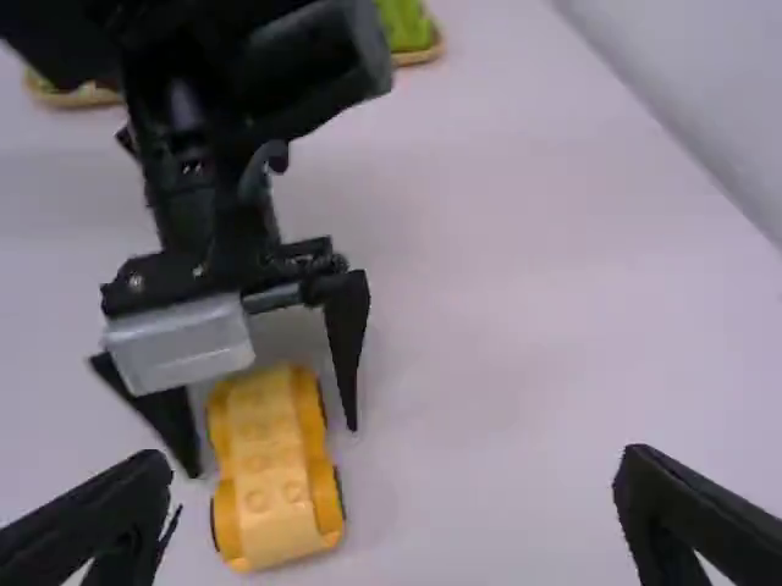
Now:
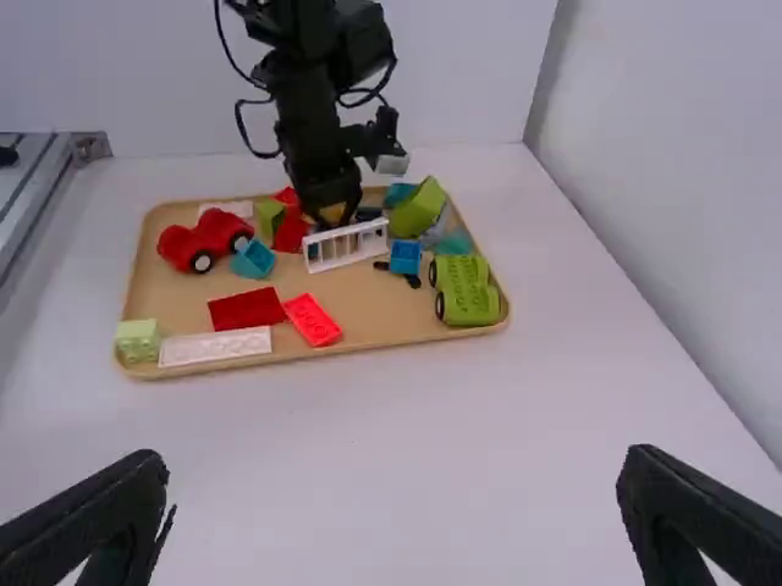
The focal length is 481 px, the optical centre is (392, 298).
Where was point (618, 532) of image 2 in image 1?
[542, 202]
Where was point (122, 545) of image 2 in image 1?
on the gripper
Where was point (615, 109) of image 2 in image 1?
out of view
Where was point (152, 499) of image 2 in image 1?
on the gripper
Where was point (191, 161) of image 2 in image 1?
out of view
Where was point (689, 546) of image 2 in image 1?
on the gripper
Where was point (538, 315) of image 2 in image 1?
[471, 49]
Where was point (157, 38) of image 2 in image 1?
out of view
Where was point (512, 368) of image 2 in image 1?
[445, 89]
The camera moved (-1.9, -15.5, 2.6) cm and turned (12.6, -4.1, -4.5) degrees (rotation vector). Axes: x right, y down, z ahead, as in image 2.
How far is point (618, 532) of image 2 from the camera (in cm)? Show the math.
Match in image 1: (542, 202)
Lens distortion: small
Without the rotation = (542, 202) rotated by (-12.6, 4.1, 4.5) degrees = (581, 321)
Disparity in y = 321 - 532 = -211 px
Pixels from centre = 321 - 298 = 23 px
Depth = (focal length × move down - pixels from centre × move ahead) / disparity = (481 × (-15.5) - 23 × 2.6) / (-211) = (-7455.5 - 59.8) / (-211) = -7515.3 / (-211) = 35.6 cm
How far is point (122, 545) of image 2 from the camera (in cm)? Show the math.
Match in image 1: it moves with the camera, so can't triangulate
Depth ≈ 8.3 cm
